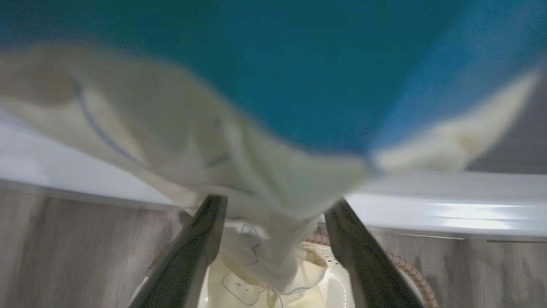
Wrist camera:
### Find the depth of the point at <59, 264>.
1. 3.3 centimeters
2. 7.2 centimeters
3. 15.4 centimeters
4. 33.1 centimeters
4. 33.1 centimeters

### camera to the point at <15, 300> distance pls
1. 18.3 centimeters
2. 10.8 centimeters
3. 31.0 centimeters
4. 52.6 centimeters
3. 31.0 centimeters

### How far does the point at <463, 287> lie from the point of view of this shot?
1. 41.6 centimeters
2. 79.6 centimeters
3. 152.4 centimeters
1. 41.6 centimeters

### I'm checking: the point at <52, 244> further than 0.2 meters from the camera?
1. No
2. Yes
2. Yes

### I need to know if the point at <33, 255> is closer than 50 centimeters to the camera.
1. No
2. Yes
2. Yes

